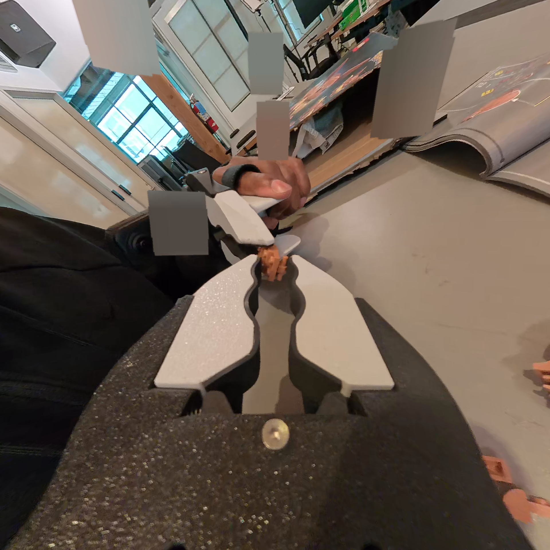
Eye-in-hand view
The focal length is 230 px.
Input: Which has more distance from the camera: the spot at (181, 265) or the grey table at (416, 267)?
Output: The spot at (181, 265)
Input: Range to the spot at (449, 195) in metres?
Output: 0.206 m
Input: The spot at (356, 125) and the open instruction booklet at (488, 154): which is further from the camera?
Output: The spot at (356, 125)
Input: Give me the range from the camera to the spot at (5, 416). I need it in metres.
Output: 0.141 m
